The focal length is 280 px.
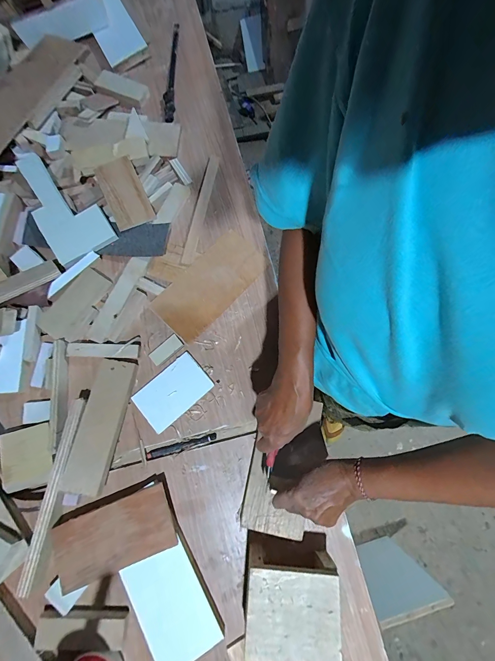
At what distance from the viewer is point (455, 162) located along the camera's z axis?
14.9 centimetres

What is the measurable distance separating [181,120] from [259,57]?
1315mm

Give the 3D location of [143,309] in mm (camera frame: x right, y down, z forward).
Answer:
(-193, -40, 526)

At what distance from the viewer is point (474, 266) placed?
168 millimetres

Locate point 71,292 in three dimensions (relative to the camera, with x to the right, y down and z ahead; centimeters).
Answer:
(-32.6, -7.0, 52.5)

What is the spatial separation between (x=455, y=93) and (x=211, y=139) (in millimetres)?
600

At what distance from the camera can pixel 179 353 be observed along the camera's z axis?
51.1cm

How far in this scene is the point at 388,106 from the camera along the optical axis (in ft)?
0.519

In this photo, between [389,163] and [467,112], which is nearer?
[467,112]

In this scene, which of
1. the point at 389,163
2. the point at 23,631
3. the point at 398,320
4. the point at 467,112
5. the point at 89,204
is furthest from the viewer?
the point at 89,204

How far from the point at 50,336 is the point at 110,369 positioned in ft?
0.454

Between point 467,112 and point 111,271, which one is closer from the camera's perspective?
point 467,112

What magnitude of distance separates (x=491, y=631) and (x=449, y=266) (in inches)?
64.37

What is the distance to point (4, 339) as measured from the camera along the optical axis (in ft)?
1.663

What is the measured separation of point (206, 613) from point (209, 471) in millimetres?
183

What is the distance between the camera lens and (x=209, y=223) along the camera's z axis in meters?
0.568

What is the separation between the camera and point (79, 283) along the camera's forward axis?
52.5 cm

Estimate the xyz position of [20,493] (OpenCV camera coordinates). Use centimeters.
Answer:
(-36.9, 26.5, 46.2)

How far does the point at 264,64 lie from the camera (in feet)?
4.905

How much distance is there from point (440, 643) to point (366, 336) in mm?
1521

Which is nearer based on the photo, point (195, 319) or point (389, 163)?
point (389, 163)

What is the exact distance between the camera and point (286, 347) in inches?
13.56

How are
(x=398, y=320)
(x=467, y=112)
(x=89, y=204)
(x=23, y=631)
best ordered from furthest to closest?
(x=89, y=204) → (x=23, y=631) → (x=398, y=320) → (x=467, y=112)
